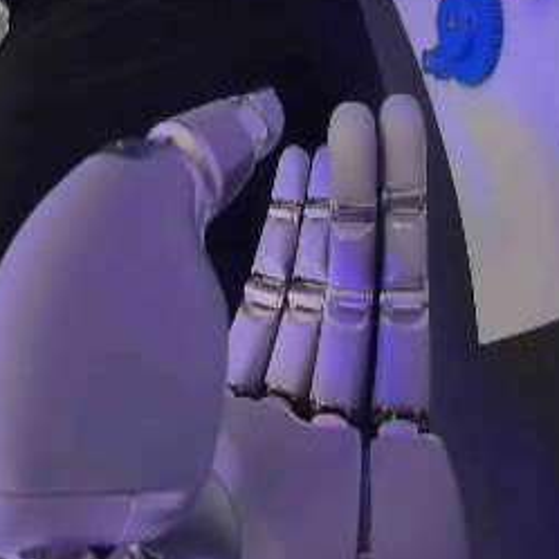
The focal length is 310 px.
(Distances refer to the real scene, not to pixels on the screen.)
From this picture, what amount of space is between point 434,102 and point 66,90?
4.006 ft

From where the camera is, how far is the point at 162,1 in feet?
2.805

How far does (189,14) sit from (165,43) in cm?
12.4

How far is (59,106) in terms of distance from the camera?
859 millimetres

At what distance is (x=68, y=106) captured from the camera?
85.0cm

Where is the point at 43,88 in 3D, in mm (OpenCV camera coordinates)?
(-955, -622, 883)

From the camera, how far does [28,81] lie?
907 mm

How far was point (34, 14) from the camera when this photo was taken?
38.31 inches

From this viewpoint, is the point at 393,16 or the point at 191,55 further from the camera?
the point at 191,55

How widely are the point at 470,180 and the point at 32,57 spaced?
5.413 ft

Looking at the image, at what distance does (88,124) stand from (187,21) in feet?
1.476

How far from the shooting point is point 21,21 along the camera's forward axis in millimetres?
987

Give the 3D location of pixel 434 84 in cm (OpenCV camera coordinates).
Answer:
(13.5, -12.0, 21.8)

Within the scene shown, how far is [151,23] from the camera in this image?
84.8 cm

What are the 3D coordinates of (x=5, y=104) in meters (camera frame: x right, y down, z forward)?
(-1.255, -0.632, 0.912)

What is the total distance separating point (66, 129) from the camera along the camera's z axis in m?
0.837

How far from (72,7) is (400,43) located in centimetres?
147.0

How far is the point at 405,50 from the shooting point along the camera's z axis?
277mm

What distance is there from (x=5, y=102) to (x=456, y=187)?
1674 mm
